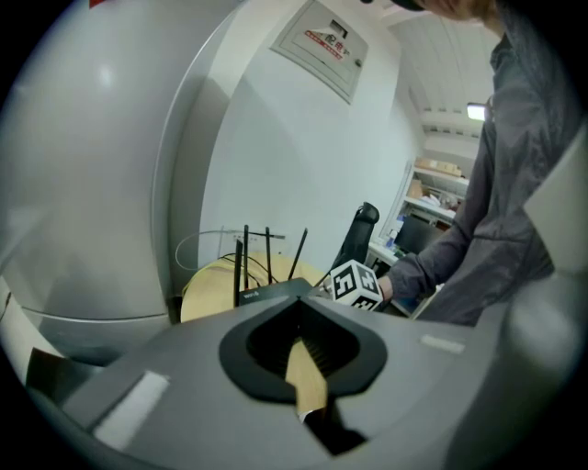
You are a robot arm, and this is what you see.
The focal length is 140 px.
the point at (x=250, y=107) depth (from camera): 393 mm
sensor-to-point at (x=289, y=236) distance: 729 mm
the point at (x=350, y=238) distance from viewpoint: 1127 mm
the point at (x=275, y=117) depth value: 445 mm
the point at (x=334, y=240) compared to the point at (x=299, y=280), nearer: the point at (x=299, y=280)
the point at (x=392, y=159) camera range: 1151 mm
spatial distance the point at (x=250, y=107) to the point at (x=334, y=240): 850 mm
